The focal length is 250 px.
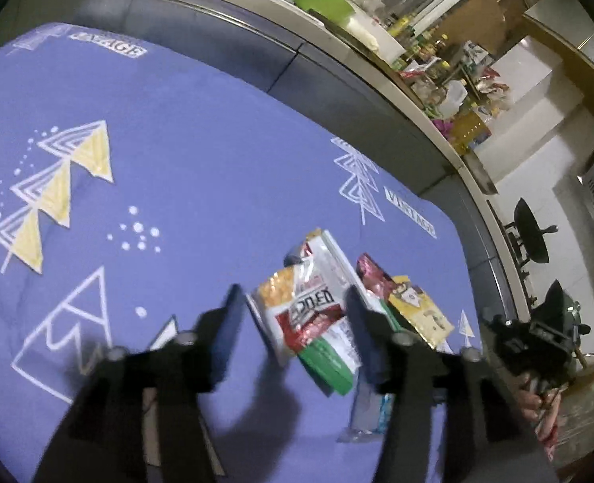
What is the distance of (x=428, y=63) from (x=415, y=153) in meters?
0.54

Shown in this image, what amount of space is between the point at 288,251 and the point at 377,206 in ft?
0.63

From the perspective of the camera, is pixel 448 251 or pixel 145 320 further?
pixel 448 251

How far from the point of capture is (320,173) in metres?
0.29

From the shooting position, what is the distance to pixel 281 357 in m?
0.15

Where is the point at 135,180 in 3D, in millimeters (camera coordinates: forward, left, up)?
(148, 119, 44)

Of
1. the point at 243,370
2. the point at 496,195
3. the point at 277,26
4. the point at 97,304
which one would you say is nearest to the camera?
the point at 97,304

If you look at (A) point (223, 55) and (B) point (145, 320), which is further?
(A) point (223, 55)

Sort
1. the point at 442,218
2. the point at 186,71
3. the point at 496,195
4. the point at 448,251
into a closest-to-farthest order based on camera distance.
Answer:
the point at 186,71 → the point at 448,251 → the point at 442,218 → the point at 496,195

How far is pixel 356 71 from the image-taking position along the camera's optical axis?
439 millimetres

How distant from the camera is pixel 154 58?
21.7cm

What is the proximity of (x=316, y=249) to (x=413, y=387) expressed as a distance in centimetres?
13.1

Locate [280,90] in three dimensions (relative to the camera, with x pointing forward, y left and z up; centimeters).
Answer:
(47.6, 3.6, 33.7)

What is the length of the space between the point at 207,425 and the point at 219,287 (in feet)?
0.31

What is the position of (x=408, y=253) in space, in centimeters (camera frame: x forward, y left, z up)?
(33.6, -16.4, -1.8)

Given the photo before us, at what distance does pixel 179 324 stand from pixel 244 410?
6.9 cm

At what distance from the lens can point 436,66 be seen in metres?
0.73

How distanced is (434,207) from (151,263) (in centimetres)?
58.4

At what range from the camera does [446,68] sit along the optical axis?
28.12 inches

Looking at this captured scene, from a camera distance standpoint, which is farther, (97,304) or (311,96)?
(311,96)

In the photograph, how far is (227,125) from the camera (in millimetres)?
234

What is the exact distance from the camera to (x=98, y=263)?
0.11 meters

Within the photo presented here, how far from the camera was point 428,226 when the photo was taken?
1.450 feet
